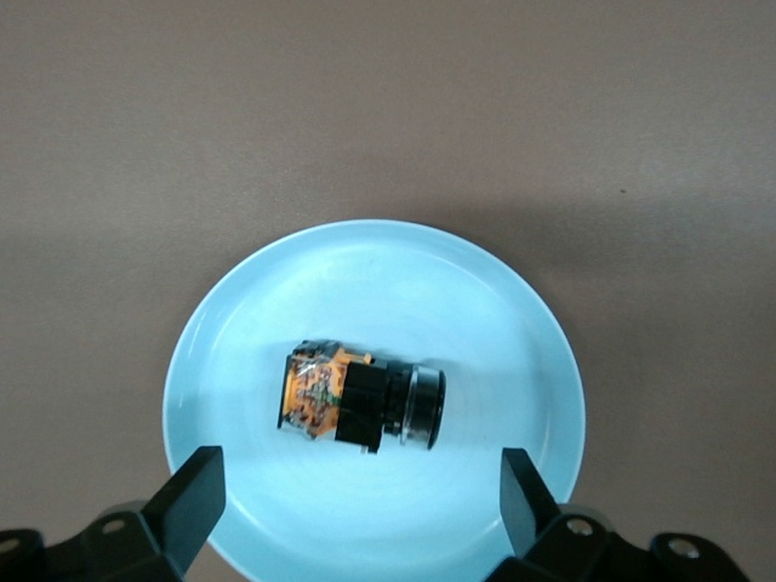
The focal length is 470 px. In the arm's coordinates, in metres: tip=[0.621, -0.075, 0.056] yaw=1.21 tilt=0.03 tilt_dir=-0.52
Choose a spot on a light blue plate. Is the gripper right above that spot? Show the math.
Light blue plate: at (364, 279)
Going straight down, the gripper lands at: (366, 443)
Error right in the picture ~ -0.001 m
Error up in the picture ~ 0.064 m
Picture right, in the arm's axes = (cos(yaw), sin(yaw)) = (cos(1.21), sin(1.21)) = (0.353, 0.936)
Picture up, in the arm's axes = (-sin(yaw), cos(yaw)) = (-0.936, 0.353)
Move = error right * picture right + error up * picture up = -0.001 * (0.353, 0.936) + 0.064 * (-0.936, 0.353) = (-0.060, 0.022) m
Goal = tip + move = (0.621, -0.075) + (-0.060, 0.022) = (0.561, -0.053) m
Length of the move = sqrt((-0.060)**2 + 0.022**2) = 0.064 m
Lined up (within 0.02 m)? 0.064 >= 0.02, so no
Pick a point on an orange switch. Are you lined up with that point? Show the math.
Orange switch: at (361, 408)
Going straight down, the gripper lands at: (366, 443)
Error right in the picture ~ -0.001 m
Error up in the picture ~ 0.015 m
Picture right, in the arm's axes = (cos(yaw), sin(yaw)) = (cos(1.21), sin(1.21)) = (0.353, 0.936)
Picture up, in the arm's axes = (-sin(yaw), cos(yaw)) = (-0.936, 0.353)
Move = error right * picture right + error up * picture up = -0.001 * (0.353, 0.936) + 0.015 * (-0.936, 0.353) = (-0.014, 0.004) m
Goal = tip + move = (0.621, -0.075) + (-0.014, 0.004) = (0.607, -0.071) m
Length of the move = sqrt((-0.014)**2 + 0.004**2) = 0.015 m
Lined up (within 0.02 m)? 0.015 < 0.02, so yes
